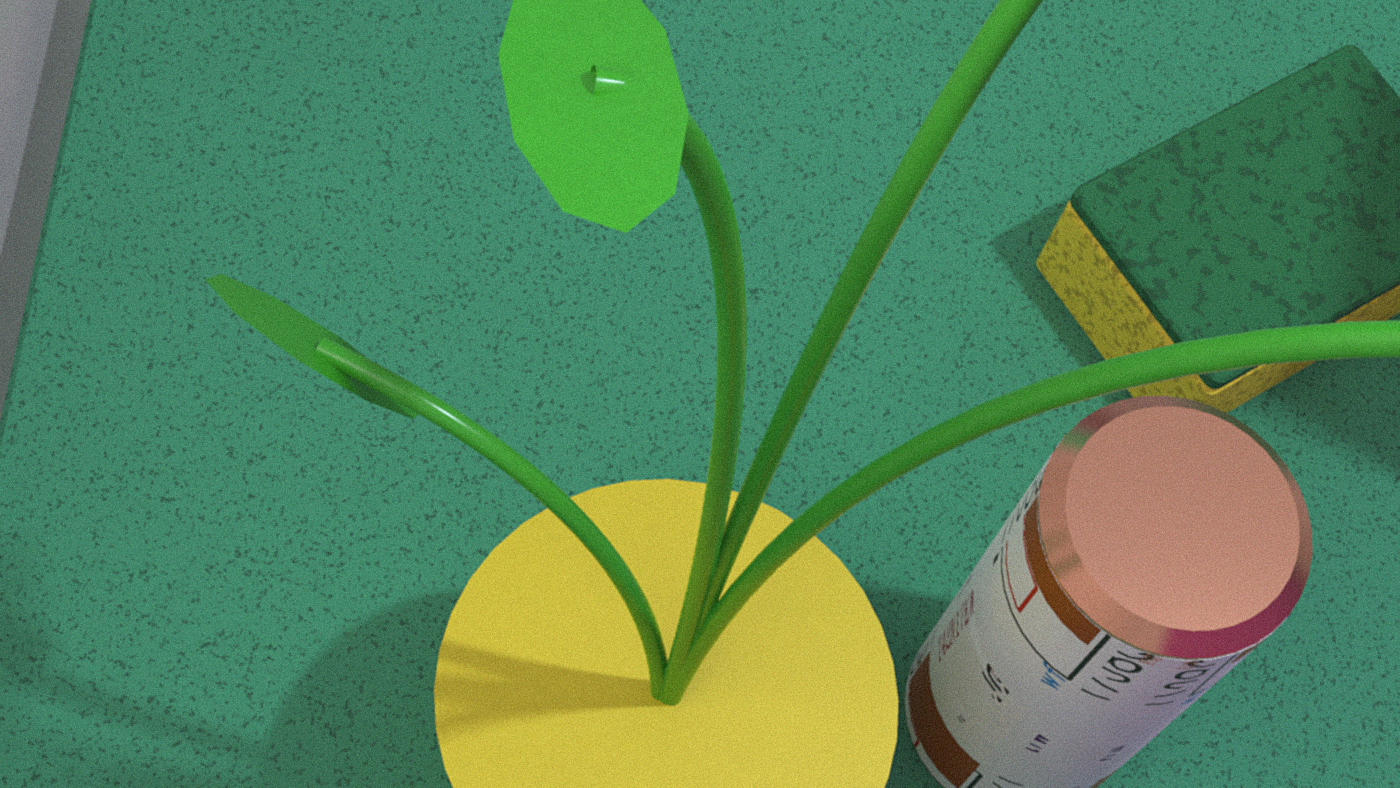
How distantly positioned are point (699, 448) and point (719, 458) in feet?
0.755

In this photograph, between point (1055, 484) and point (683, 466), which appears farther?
point (683, 466)

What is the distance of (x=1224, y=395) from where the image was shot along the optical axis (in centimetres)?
54.2

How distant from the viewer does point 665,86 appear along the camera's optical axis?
226mm

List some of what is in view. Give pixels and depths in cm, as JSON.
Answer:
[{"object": "can", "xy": [1110, 598], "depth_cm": 39.8}]

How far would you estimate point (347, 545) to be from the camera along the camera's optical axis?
526 millimetres

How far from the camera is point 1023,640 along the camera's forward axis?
0.429m

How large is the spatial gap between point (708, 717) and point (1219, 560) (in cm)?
10.4

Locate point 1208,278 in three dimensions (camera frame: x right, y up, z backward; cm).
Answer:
(12.6, 2.9, -53.7)

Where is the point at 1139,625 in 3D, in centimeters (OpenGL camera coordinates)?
(8.0, -4.2, -39.7)

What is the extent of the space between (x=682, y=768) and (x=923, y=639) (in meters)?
0.122

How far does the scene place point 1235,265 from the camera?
0.540 meters

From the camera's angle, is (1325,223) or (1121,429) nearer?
(1121,429)

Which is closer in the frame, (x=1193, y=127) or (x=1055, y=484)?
(x=1055, y=484)

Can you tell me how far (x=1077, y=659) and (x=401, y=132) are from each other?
0.820 feet

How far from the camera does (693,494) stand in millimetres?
451

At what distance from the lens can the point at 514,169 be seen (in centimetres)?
57.4

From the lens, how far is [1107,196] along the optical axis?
544 millimetres
